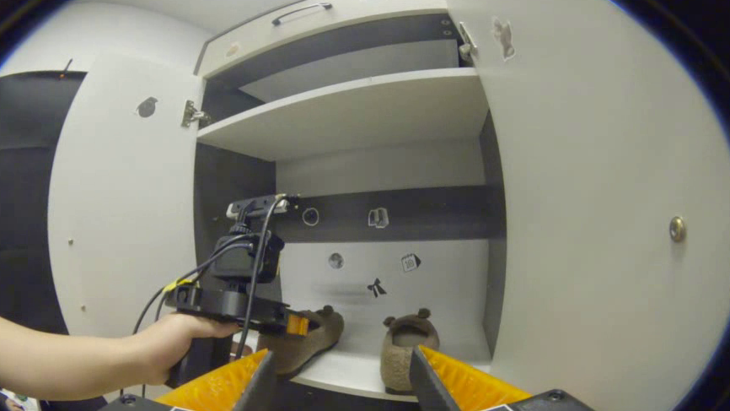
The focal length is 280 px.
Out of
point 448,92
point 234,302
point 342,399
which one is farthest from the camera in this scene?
point 342,399

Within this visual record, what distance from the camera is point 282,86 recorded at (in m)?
0.54

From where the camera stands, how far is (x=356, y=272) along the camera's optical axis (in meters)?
0.58

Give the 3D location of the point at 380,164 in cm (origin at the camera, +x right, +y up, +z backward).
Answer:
(3.5, 10.1, -59.0)

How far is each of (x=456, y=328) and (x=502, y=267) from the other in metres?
0.23

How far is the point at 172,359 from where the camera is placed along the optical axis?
159 millimetres

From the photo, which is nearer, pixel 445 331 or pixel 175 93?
pixel 175 93

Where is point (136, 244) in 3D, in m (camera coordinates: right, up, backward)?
(-0.329, -0.049, -0.284)

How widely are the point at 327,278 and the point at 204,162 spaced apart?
1.300 feet

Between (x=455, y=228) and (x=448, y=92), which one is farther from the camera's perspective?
(x=455, y=228)

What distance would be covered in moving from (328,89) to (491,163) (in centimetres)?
29.1

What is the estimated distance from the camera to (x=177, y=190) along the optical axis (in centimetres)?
37.4

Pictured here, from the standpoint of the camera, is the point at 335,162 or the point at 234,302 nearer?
the point at 234,302

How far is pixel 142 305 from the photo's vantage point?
266mm

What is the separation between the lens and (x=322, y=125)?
0.44 meters

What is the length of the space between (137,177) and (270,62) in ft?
1.07

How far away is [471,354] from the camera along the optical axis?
0.36 m

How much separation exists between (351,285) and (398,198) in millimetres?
242

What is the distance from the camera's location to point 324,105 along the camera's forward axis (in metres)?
0.36

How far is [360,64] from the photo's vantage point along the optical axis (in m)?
0.47

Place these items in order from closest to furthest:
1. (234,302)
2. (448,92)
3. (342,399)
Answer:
(234,302) < (448,92) < (342,399)

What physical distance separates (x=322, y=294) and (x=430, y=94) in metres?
0.53

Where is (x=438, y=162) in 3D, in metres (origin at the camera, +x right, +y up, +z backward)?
(0.154, 0.105, -0.548)
